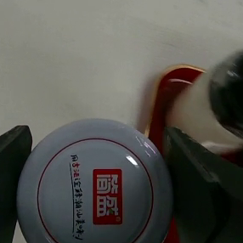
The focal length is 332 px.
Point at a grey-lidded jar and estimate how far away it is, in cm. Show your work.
Pixel: (94, 209)
Edges: (17, 200), (171, 200)
Span in the image = 171 - 17 = 154 px
Real span: about 5.3 cm
Depth = focal length * real span / span in the image = 332 * 5.3 / 154 = 11.4 cm
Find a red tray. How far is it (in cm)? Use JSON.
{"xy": [166, 92], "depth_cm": 30.8}
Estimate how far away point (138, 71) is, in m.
0.316
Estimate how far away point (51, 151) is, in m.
0.116
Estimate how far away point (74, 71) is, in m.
0.307
